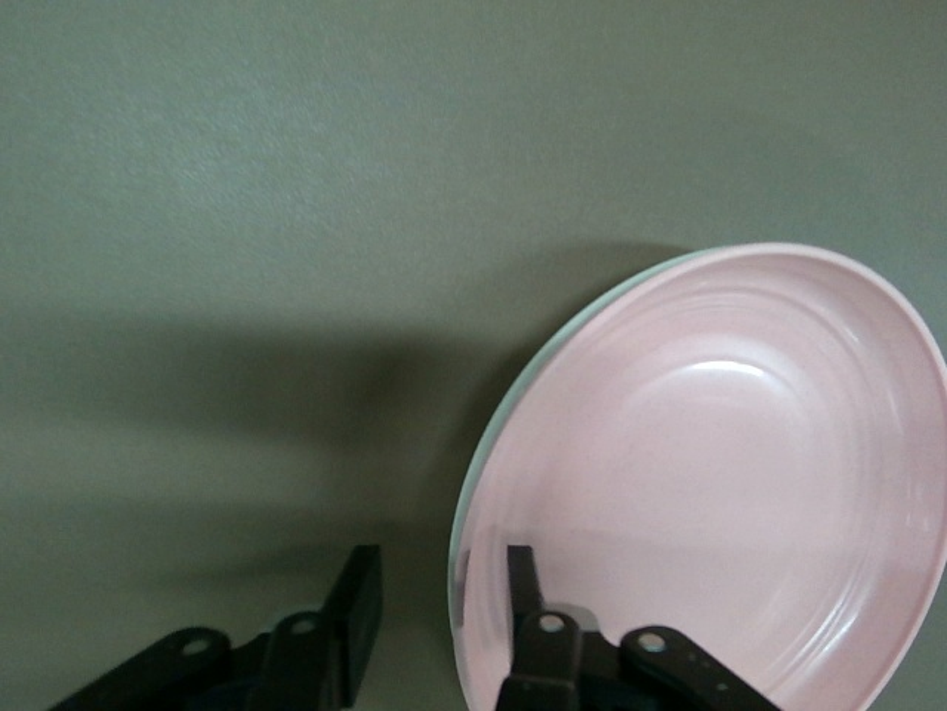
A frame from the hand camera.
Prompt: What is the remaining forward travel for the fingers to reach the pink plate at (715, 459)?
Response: 0.031 m forward.

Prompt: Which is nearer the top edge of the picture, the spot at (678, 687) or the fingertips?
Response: The fingertips.

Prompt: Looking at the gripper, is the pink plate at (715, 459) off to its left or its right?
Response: right

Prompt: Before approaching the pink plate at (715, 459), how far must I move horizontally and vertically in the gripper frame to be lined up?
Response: 0.090 m right, 0.026 m up.

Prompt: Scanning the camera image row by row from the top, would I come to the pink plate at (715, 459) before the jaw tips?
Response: Yes.

